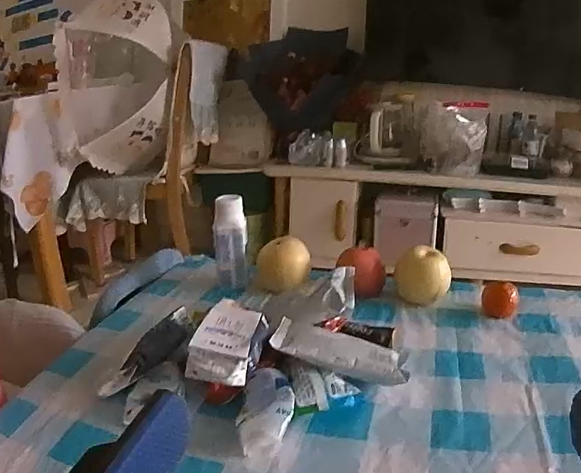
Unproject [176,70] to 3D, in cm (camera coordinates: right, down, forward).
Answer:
(-40.6, -56.1, 152.8)

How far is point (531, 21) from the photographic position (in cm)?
150.6

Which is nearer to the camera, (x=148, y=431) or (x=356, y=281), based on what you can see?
(x=148, y=431)

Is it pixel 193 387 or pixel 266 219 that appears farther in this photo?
pixel 266 219

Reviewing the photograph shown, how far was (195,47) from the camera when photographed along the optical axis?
1.521 m

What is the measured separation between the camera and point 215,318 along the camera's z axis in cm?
47.0

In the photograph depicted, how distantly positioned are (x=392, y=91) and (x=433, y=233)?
60.5 cm

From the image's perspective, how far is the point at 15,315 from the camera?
24.17 inches

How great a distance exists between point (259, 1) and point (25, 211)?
1218 millimetres

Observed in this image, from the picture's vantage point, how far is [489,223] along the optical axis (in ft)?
5.006

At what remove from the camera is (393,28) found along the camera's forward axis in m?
1.669

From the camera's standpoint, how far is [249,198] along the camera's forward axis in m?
1.837

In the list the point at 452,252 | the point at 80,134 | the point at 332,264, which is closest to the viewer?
the point at 80,134

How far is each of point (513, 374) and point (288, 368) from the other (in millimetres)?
244

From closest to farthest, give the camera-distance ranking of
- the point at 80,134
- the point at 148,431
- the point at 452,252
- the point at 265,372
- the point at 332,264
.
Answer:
1. the point at 148,431
2. the point at 265,372
3. the point at 80,134
4. the point at 452,252
5. the point at 332,264

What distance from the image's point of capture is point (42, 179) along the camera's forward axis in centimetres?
143.5

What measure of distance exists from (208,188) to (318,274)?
1.204 m

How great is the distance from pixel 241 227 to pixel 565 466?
513 mm

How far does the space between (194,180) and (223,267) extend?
1.240 meters

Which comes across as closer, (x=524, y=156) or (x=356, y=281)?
(x=356, y=281)

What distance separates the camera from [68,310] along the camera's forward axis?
1.620 meters

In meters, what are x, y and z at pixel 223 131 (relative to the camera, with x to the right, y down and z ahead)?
(-0.275, -0.416, 1.857)

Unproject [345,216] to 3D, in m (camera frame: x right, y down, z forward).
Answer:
(0.192, -0.072, 1.664)
